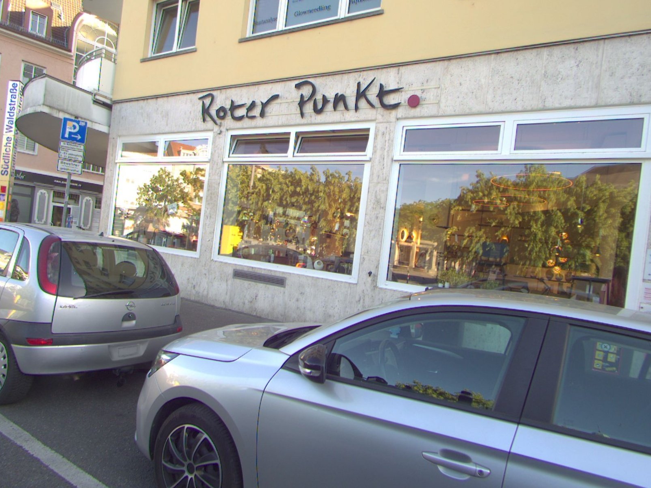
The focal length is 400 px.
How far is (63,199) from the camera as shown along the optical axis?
24437mm

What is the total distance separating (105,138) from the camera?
10.6 m

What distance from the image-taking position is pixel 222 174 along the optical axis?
8192 mm

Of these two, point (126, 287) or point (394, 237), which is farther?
point (394, 237)

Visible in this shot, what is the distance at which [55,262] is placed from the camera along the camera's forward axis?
3250 mm

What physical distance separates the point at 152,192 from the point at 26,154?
58.2 ft

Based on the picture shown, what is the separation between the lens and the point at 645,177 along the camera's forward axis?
574cm

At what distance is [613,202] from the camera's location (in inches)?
342

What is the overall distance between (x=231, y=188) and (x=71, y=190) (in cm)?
2120

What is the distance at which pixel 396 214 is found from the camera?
6.59 m

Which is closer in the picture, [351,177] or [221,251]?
[221,251]

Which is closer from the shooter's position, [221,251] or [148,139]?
[221,251]

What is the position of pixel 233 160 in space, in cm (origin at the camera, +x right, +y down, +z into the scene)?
(-184, -161, 802)

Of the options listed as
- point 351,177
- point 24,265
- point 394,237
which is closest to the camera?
point 24,265

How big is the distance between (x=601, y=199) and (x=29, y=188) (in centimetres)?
2771

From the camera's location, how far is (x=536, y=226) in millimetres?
10324

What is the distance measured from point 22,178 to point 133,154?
1772cm

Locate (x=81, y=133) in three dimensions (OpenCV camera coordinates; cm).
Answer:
(-459, -201, 741)

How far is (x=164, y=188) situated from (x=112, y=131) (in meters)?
1.95

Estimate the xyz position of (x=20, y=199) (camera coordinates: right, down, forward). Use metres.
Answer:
(-17.98, -2.56, 22.96)

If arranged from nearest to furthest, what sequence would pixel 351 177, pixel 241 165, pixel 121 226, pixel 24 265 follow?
pixel 24 265
pixel 241 165
pixel 121 226
pixel 351 177

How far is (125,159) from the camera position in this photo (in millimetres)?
9729

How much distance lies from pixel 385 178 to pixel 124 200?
7115 mm
